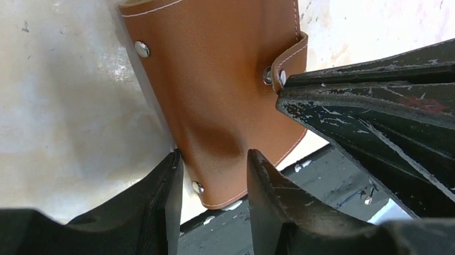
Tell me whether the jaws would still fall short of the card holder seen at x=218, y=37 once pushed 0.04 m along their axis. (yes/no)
no
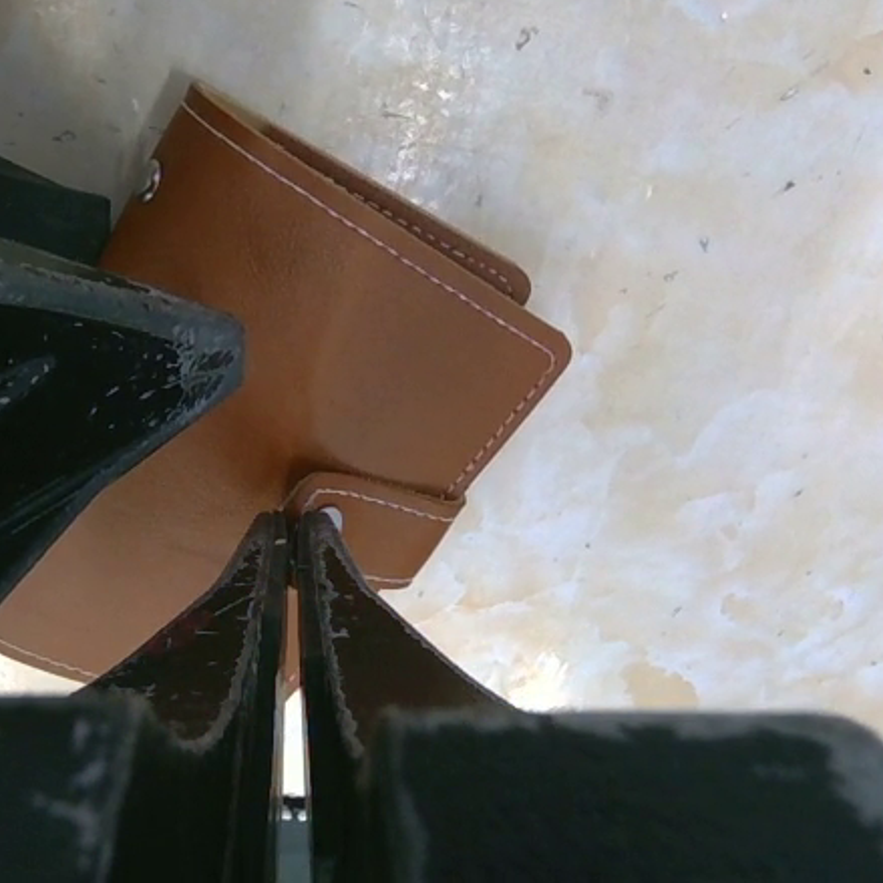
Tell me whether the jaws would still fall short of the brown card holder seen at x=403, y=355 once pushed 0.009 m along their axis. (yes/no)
yes
